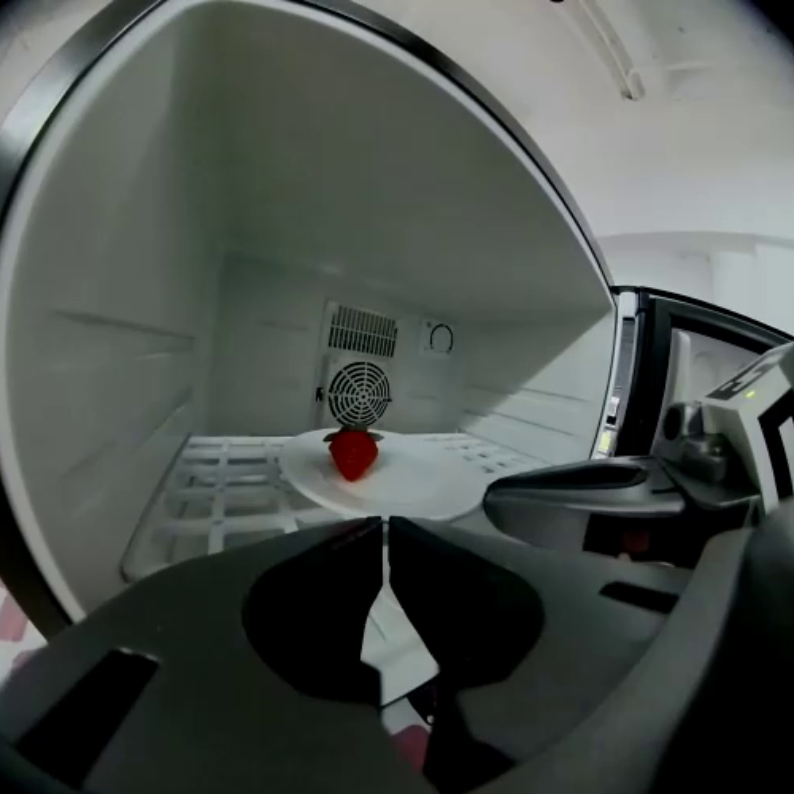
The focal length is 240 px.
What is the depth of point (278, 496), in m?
0.134
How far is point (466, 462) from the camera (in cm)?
22.2
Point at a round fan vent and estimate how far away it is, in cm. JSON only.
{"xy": [359, 391], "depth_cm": 26.4}
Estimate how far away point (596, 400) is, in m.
0.205
